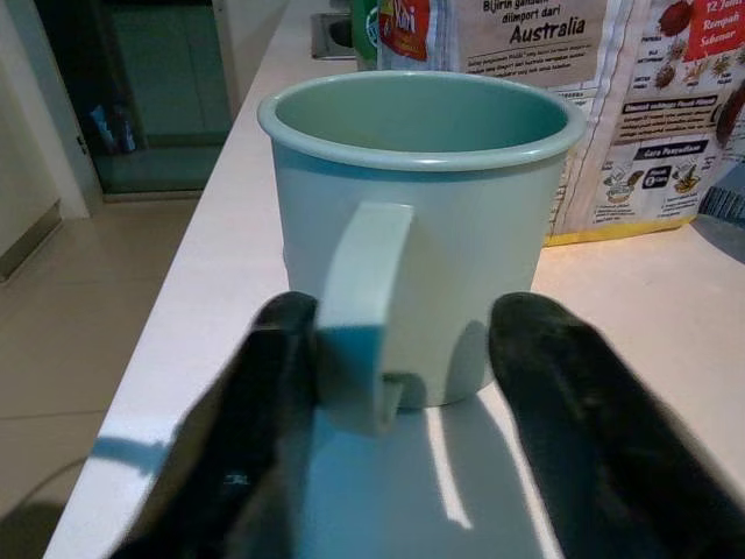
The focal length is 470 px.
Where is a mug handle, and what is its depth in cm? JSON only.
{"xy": [361, 396], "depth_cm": 8.9}
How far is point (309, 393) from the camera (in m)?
0.08
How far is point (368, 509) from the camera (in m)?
0.11
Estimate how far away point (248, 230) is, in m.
0.23
